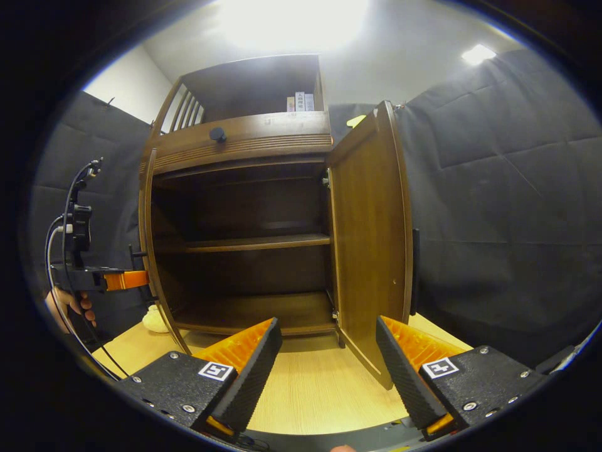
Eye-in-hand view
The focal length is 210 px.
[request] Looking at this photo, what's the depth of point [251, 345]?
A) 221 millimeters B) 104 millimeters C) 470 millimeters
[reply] B
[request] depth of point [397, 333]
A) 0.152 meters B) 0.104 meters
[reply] B
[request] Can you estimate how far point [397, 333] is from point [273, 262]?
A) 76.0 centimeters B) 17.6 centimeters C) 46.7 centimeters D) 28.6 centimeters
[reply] A
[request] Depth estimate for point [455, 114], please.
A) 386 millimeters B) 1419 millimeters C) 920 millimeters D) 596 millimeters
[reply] D
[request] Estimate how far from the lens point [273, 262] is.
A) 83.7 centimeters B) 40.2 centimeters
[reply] A
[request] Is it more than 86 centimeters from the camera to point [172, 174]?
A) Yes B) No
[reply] B
